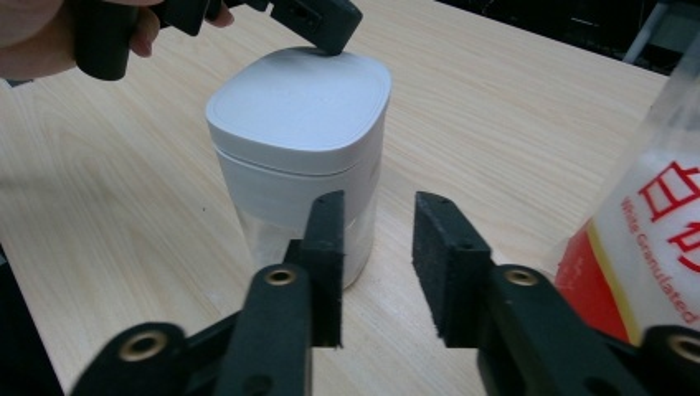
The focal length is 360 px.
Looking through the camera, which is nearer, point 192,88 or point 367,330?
point 367,330

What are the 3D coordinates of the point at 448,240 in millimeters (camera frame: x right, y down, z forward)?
(23, 10, 83)

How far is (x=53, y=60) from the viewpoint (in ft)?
0.640

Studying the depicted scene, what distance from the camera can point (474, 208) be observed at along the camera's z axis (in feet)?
0.887

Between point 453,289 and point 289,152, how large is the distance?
84 millimetres

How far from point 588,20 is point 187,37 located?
1.915m

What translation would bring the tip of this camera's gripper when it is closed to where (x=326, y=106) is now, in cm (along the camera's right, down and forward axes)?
(-1.9, -4.9, 4.5)

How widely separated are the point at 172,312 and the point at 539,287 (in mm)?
208

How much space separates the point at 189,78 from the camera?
392 mm

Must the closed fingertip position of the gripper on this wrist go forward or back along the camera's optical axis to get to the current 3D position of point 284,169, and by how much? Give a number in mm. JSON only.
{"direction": "forward", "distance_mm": 32}

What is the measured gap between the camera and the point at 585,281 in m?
0.173

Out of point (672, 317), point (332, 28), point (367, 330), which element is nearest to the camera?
point (672, 317)

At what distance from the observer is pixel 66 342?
0.657 ft

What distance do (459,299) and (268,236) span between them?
0.385ft

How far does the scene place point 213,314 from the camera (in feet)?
0.697

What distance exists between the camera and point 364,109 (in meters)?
0.156

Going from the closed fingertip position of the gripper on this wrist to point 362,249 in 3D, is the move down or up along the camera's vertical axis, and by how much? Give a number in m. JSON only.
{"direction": "down", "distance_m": 0.022}

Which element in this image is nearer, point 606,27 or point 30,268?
point 30,268

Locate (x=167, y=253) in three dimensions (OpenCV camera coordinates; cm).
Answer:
(-12.2, 3.7, 24.1)

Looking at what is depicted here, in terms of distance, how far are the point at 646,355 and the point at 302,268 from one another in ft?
0.208

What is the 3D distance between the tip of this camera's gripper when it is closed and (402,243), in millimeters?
140

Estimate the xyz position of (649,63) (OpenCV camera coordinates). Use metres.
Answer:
(1.215, -0.546, 1.435)

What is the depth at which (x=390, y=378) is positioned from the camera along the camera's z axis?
190 millimetres

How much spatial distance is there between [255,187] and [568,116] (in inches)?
13.20

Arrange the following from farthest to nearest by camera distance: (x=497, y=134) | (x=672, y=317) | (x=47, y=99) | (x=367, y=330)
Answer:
(x=47, y=99) > (x=497, y=134) > (x=367, y=330) > (x=672, y=317)

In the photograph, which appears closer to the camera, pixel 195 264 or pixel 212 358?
pixel 212 358

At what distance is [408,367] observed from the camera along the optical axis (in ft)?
0.635
